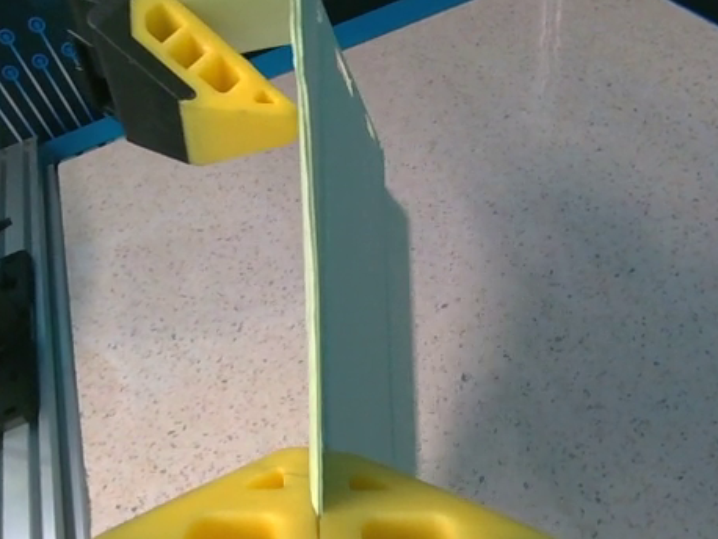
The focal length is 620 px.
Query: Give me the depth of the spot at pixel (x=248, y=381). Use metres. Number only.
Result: 0.466
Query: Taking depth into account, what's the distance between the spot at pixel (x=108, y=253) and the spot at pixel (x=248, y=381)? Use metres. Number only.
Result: 0.221
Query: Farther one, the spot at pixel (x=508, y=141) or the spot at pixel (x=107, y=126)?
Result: spot at pixel (x=107, y=126)
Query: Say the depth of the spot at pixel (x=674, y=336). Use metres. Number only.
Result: 0.439
